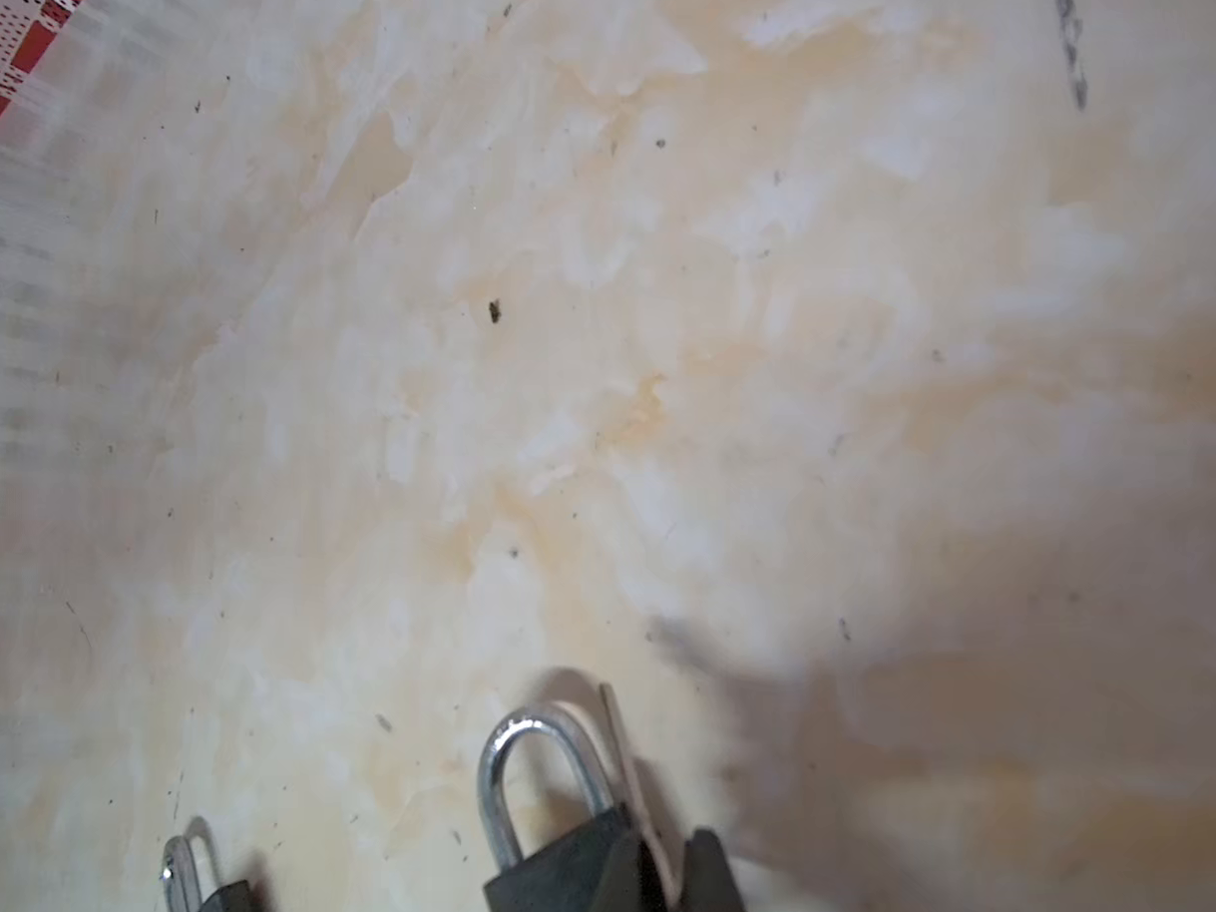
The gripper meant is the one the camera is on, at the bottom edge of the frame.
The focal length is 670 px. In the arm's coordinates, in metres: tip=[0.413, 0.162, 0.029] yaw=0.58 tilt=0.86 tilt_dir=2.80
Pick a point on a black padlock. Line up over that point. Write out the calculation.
Black padlock: pixel (541, 892)
Where the gripper would land: (711, 849)
Offset right in the picture ≈ -0.028 m
Offset up in the picture ≈ -0.008 m
Picture right, in the arm's axes = (cos(yaw), sin(yaw)) = (cos(0.58), sin(0.58)) = (0.836, 0.548)
Picture up, in the arm's axes = (-sin(yaw), cos(yaw)) = (-0.548, 0.836)
Move = offset right · picture right + offset up · picture up = -0.028 · (0.836, 0.548) + (-0.008) · (-0.548, 0.836) = (-0.019, -0.022) m
New position = tip + move = (0.413, 0.162) + (-0.019, -0.022) = (0.394, 0.140) m
Length of the move = √((-0.019)² + (-0.022)²) = 0.029 m
Lined up before the move (within 0.02 m)? 0.029 ≥ 0.02, so no
